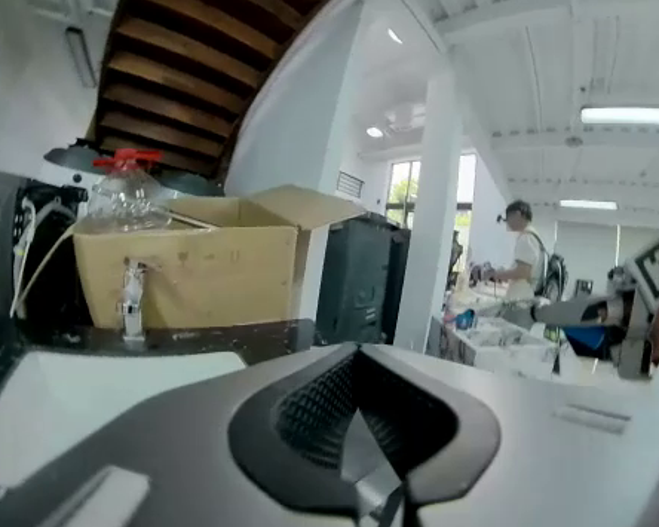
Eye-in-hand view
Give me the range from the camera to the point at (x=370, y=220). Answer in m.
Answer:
Estimated at 1.225 meters.
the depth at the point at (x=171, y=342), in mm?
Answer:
Somewhere near 437 millimeters.
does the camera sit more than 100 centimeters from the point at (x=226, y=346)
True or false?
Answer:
False.
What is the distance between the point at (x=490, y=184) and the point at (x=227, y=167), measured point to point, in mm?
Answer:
Estimated: 6279 millimeters.
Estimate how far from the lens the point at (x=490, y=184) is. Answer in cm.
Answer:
It's about 498.5 centimeters away.
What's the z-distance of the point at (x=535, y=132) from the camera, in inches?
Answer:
71.9 inches.
